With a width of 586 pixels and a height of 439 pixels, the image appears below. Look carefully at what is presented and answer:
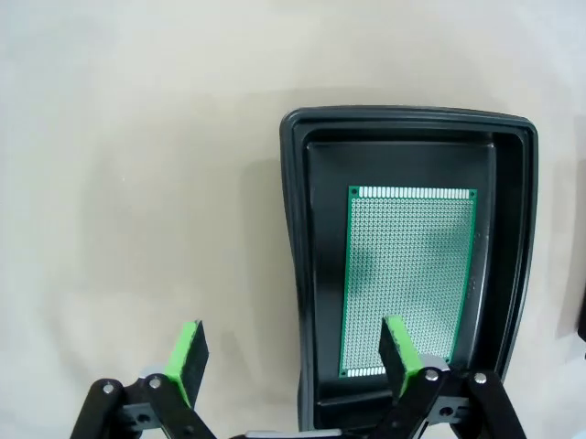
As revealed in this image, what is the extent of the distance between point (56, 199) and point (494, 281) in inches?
10.79

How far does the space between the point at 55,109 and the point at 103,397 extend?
0.162 metres

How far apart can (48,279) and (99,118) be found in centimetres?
10.7

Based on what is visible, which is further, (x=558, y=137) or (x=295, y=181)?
(x=558, y=137)

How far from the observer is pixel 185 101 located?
0.519 feet

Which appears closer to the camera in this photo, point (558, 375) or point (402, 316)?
point (402, 316)

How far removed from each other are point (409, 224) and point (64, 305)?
22.0 cm

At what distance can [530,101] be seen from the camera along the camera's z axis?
0.562 feet

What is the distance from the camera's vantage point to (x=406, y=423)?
76 millimetres

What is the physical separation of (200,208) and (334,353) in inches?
4.58

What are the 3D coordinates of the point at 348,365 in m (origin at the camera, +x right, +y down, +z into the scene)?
(0.034, 0.089, 0.192)

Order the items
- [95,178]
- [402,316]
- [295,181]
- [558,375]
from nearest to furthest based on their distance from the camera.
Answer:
[295,181], [95,178], [402,316], [558,375]

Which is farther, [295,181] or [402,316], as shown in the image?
[402,316]

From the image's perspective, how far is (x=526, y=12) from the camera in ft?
0.520

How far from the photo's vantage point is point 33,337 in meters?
0.175

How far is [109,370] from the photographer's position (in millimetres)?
183

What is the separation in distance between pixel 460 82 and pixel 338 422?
0.225 meters

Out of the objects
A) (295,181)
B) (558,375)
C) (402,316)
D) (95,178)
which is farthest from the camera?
(558,375)

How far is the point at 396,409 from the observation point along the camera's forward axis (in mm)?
83

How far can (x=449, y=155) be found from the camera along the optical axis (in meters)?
0.172

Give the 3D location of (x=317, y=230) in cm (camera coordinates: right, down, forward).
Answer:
(1.2, 0.3, 17.5)

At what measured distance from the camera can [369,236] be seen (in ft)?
0.584

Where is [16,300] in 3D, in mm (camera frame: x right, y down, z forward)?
(-196, 54, 169)
